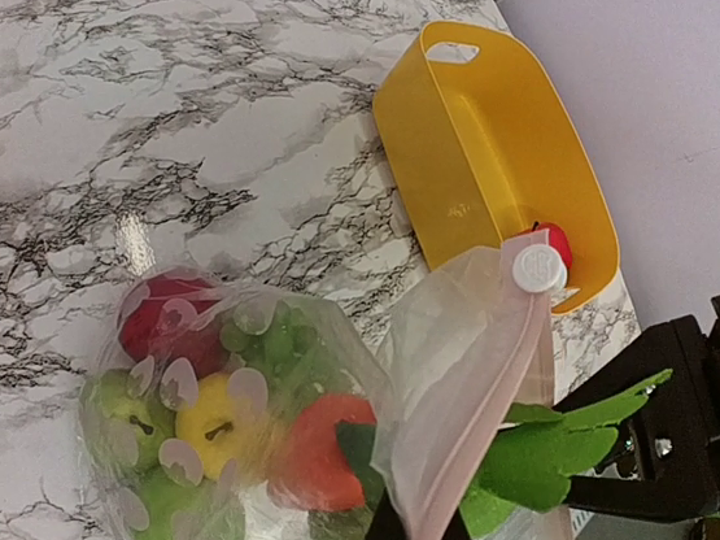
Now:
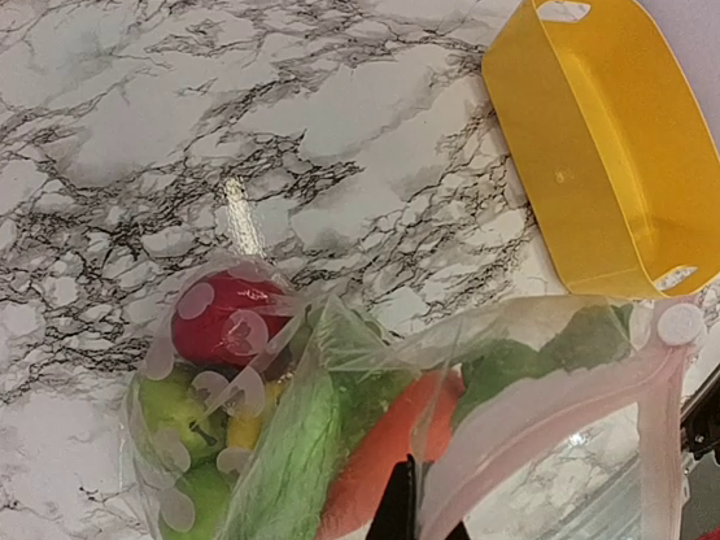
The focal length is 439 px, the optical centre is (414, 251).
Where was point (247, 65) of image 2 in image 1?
[153, 93]
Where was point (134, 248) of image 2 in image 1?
[38, 264]
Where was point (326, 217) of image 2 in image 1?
[220, 241]
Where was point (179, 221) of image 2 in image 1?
[82, 240]
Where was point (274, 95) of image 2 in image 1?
[176, 124]
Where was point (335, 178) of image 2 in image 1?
[229, 205]
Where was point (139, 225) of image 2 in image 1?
[44, 242]
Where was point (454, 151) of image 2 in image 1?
[343, 182]
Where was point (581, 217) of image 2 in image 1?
[462, 242]
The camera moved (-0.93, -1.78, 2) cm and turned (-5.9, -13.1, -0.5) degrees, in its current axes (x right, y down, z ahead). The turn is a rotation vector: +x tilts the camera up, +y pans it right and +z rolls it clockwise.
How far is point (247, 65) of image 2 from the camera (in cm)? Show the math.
Same point in image 1: (153, 93)
Lens distortion: too large to triangulate
Depth by eye ≈ 33.1 cm
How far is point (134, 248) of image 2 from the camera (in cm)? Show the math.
Same point in image 1: (38, 264)
Lens distortion: too large to triangulate
Depth by eye ≈ 27.4 cm
